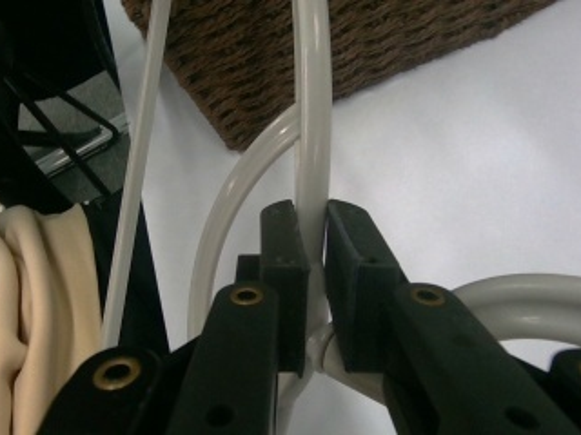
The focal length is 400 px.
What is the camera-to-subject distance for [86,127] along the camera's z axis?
131.9cm

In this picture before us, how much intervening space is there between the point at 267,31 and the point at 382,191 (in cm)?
11.2

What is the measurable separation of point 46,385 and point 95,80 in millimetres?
1345

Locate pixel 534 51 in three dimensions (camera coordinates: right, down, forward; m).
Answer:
(0.150, -0.103, 0.248)

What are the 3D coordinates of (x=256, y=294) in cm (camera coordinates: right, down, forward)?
(-0.6, 1.4, 7.1)

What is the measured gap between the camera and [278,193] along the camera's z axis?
0.864 ft

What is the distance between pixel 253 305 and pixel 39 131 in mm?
1195

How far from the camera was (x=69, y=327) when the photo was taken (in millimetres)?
321

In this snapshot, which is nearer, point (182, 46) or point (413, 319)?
point (413, 319)

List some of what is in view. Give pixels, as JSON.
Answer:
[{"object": "hanger", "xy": [311, 109]}]

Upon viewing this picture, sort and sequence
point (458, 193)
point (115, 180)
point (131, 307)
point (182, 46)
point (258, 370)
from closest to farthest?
point (258, 370)
point (182, 46)
point (458, 193)
point (131, 307)
point (115, 180)

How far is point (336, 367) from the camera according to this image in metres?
0.085

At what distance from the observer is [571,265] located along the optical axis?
0.653ft

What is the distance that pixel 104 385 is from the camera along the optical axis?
0.053 metres

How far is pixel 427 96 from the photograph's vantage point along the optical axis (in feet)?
0.845

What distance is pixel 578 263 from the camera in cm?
19.8

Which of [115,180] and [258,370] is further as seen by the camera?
[115,180]

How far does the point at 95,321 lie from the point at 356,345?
31.6cm
